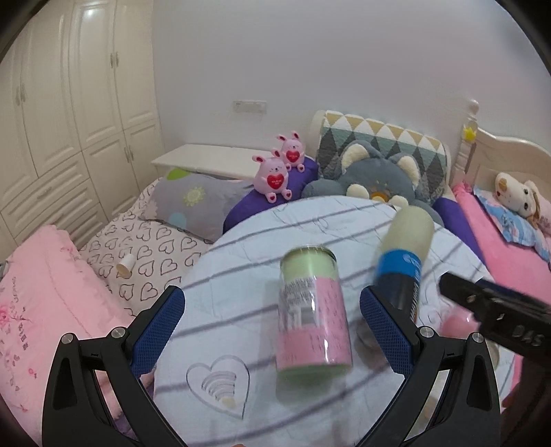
> Estimate the true distance between the spot at (323, 314) and the pink-and-green can located at (311, 319). Reply in plain English.
The real-world distance between the spot at (323, 314) and the pink-and-green can located at (311, 319) is approximately 12 millimeters.
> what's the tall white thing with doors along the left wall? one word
wardrobe
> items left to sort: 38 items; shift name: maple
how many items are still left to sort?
38 items
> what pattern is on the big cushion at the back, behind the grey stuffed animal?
it has rows of triangles in grey, cream and yellowish tones.
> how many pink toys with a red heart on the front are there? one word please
two
> What distance separates the pink-and-green can located at (311, 319) from the camera? Reply in plain English.
The range from the camera to the pink-and-green can located at (311, 319) is 161 millimeters.
